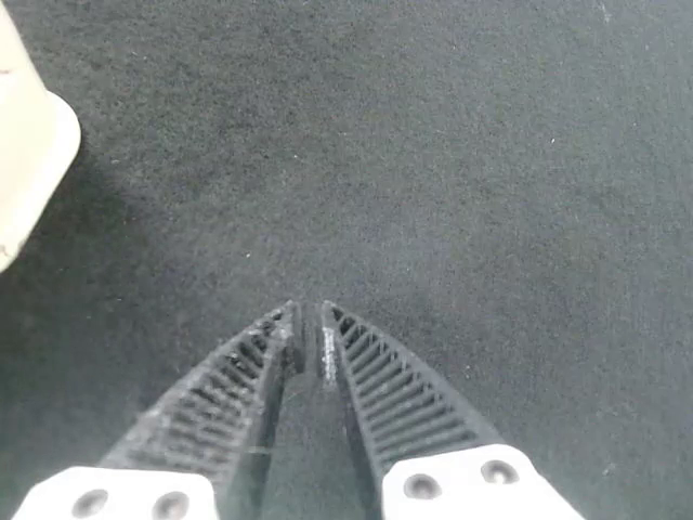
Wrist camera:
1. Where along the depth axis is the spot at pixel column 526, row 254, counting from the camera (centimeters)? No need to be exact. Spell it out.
twenty centimetres
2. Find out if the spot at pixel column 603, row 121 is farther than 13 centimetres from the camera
yes
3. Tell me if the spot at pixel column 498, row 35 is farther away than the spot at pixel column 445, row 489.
yes
